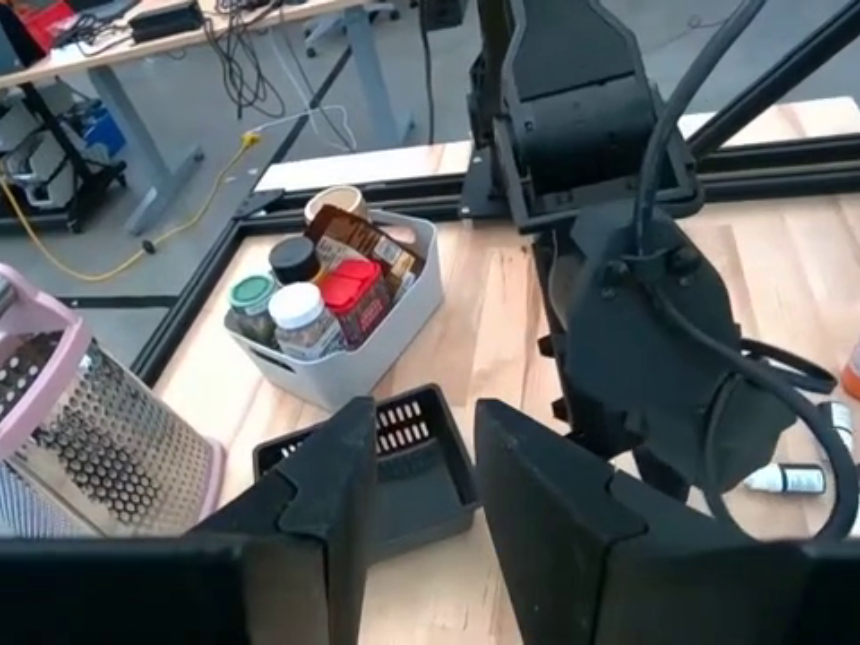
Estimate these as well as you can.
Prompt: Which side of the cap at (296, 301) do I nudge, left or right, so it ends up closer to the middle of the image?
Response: left

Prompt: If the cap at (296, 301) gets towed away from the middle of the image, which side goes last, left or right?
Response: right

